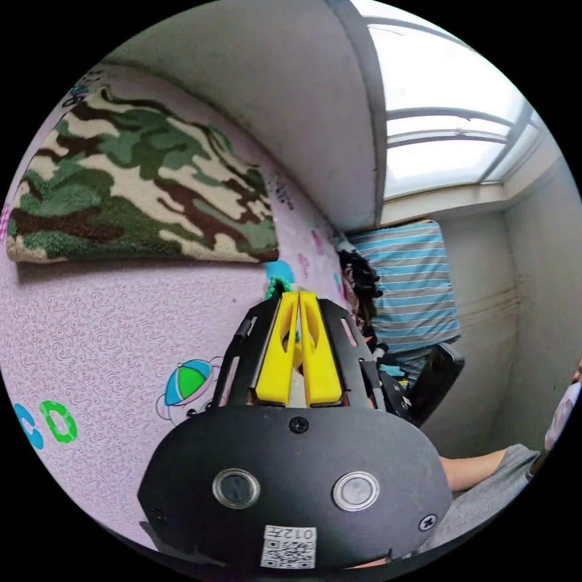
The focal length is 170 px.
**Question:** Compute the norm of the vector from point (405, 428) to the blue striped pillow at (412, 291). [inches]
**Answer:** 65.9

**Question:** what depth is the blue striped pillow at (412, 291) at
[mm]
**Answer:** 1351

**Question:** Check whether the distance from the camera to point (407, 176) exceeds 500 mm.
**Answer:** yep

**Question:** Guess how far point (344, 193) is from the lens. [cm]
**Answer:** 89.7

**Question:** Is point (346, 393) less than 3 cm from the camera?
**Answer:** nope

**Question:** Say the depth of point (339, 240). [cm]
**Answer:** 134.3

